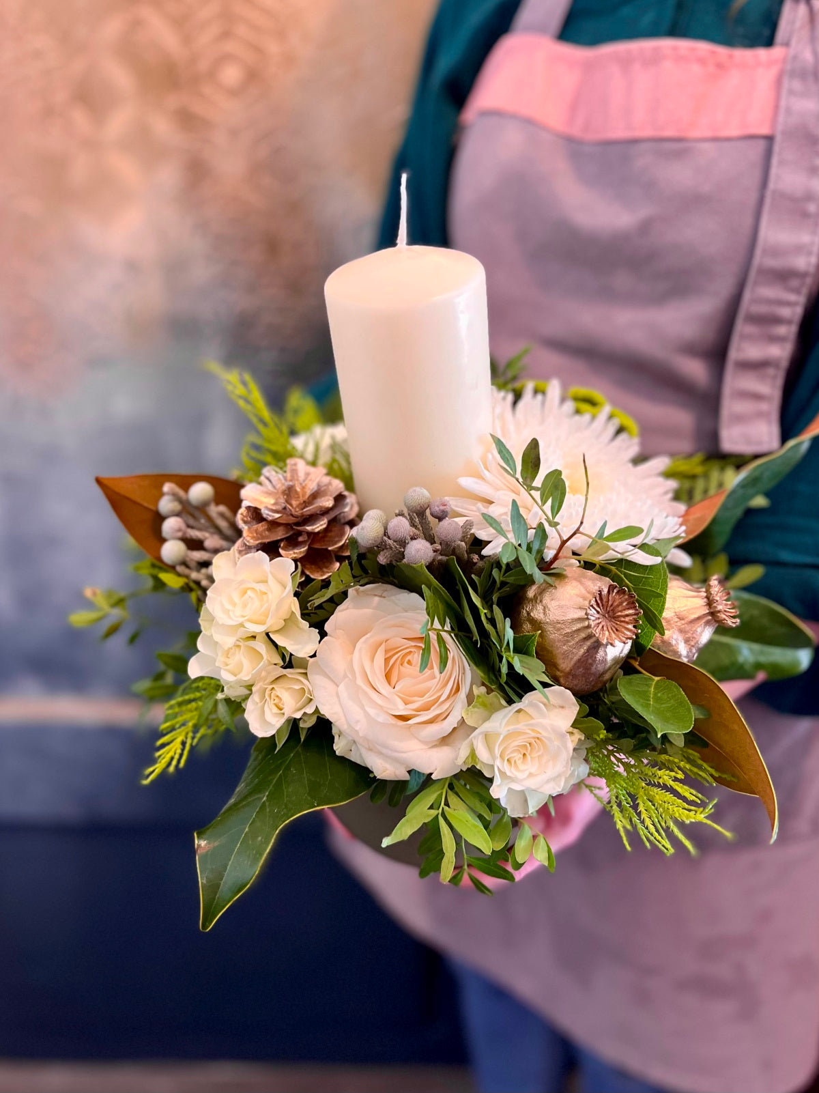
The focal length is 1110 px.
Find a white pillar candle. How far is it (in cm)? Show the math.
Location: (409, 367)
Edges: (400, 505), (403, 210)
Apparent span = √((403 - 400)² + (505 - 210)²) = 295 px
Actual span ≈ 10.8 cm
Depth = focal length · actual span / apparent span = 1110 · 10.8 / 295 = 40.6 cm
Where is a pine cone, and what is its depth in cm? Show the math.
Location: (298, 517)
Edges: (241, 493), (349, 538)
Apparent span = √((349 - 241)² + (538 - 493)²) = 117 px
Actual span ≈ 4.5 cm
Depth = focal length · actual span / apparent span = 1110 · 4.5 / 117 = 42.7 cm
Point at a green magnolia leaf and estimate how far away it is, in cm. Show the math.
Location: (270, 811)
Edges: (200, 894), (331, 739)
Apparent span = √((331 - 200)² + (894 - 739)²) = 203 px
Actual span ≈ 7.5 cm
Depth = focal length · actual span / apparent span = 1110 · 7.5 / 203 = 41.0 cm
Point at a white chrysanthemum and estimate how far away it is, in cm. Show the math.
Location: (567, 452)
Edges: (486, 446), (680, 514)
Apparent span = √((680 - 486)² + (514 - 446)²) = 206 px
Actual span ≈ 8.2 cm
Depth = focal length · actual span / apparent span = 1110 · 8.2 / 206 = 44.2 cm
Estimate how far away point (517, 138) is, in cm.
63.6
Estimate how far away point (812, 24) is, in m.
0.56
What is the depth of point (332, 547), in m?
0.42
